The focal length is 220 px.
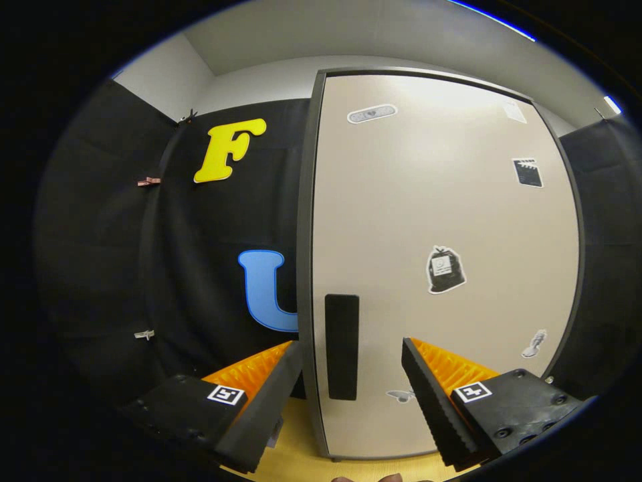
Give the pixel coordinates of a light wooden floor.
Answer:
(297,455)

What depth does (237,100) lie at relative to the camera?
0.755 metres

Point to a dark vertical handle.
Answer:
(342,347)

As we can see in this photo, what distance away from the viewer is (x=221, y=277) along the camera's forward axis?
0.698 m

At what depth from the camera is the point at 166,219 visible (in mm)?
709

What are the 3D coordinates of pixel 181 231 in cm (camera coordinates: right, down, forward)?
(-53.4, -4.5, 71.4)

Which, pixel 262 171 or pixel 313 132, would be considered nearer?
pixel 313 132

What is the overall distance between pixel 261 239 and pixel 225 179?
29.6 cm

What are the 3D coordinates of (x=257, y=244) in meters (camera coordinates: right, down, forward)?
(-0.205, 0.012, 0.690)

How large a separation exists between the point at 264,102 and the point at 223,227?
621mm

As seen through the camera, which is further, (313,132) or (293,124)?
(293,124)

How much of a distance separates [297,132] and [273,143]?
0.097m

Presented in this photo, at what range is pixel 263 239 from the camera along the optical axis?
2.260 feet

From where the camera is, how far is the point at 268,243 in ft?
2.252

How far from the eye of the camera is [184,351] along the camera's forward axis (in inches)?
25.54

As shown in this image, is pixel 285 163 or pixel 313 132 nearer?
pixel 313 132

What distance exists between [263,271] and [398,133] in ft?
1.918

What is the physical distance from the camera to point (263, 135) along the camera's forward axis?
71.1 centimetres

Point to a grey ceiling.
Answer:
(320,33)

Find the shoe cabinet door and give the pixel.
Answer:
(447, 221)

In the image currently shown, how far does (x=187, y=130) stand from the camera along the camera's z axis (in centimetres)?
75.8
